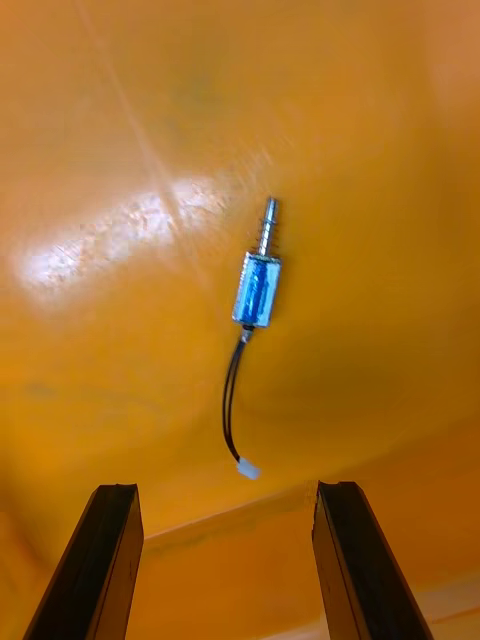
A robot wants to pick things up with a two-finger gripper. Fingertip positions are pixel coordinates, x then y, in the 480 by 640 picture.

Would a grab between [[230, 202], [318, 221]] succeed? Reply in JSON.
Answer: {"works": false, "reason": "slips"}

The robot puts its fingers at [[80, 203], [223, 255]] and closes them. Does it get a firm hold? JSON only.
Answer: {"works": false, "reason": "misses"}

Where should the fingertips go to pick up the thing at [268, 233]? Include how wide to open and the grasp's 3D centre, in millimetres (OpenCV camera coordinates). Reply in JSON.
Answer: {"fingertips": [[217, 262], [302, 281]], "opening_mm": 38, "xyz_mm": [13, -17, 172]}

